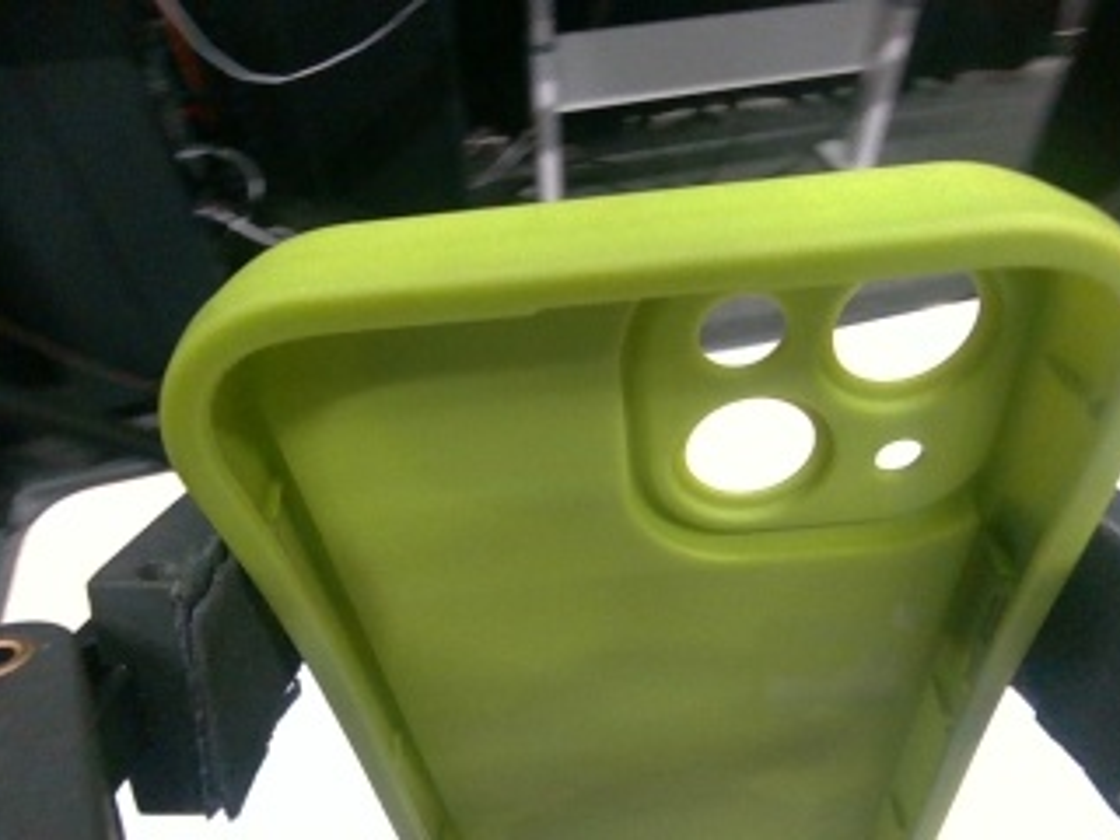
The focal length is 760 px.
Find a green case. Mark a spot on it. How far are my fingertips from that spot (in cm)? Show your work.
Where the fingertips would meet: pixel (638, 433), depth ≈ 11.2 cm
Green case: pixel (628, 656), depth ≈ 9.1 cm
Ahead = object depth − fingertip depth = 9.1 − 11.2 = -2.1 cm
Right of the fingertips ≈ -0.3 cm
Down from the fingertips ≈ 2.6 cm
Straight-line distance = √(ahead² + right² + down²) = √((-2.1)² + (-0.3)² + 2.6²) = 3.4 cm
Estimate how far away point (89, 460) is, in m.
1.12
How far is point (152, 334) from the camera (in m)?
1.15
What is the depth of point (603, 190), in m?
1.78
